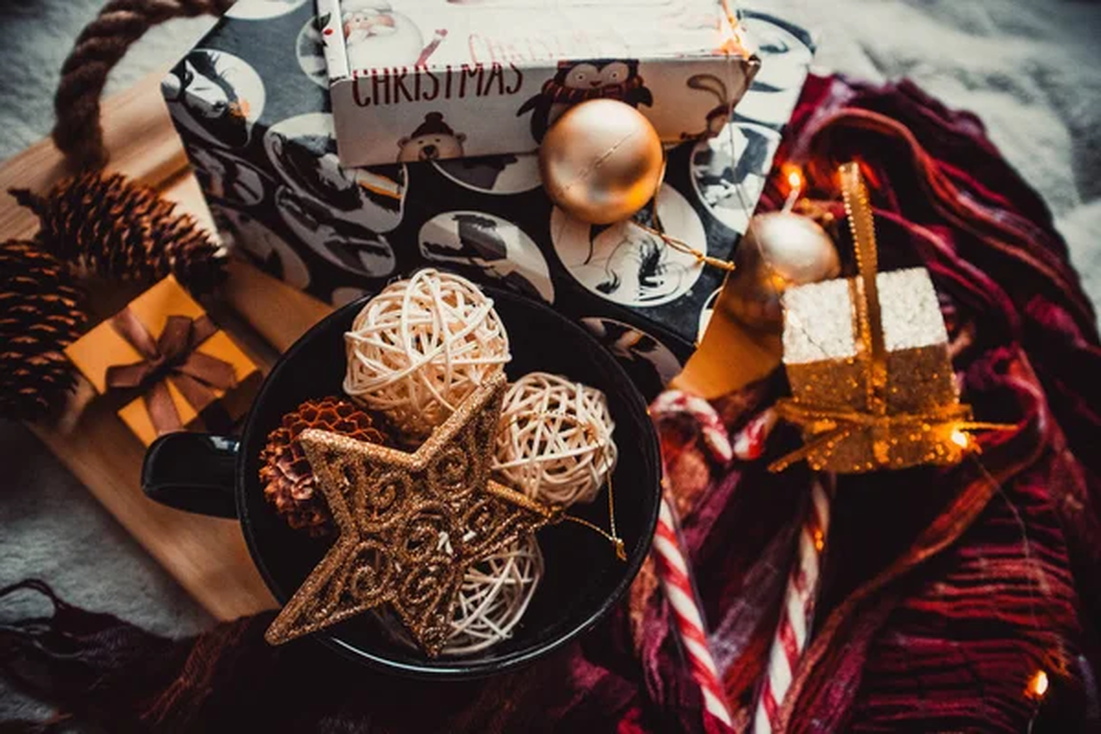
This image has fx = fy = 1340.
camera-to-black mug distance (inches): 17
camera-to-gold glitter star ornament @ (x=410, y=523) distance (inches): 15
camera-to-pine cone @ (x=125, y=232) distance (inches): 18
